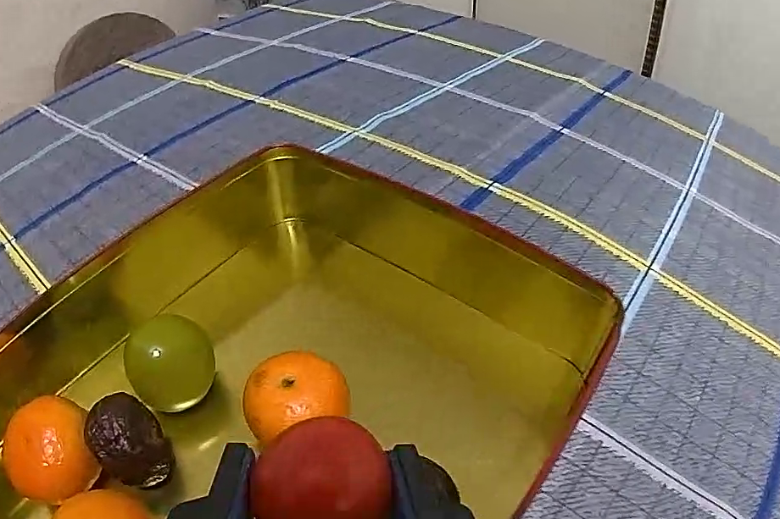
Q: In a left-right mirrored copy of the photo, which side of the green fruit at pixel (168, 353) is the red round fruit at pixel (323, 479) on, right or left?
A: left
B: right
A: A
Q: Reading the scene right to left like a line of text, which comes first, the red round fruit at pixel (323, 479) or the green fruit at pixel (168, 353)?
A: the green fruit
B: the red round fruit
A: B
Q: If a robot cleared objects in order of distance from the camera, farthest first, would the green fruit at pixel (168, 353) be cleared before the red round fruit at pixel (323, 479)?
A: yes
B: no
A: A
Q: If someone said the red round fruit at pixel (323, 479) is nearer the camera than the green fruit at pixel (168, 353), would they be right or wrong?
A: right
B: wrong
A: A
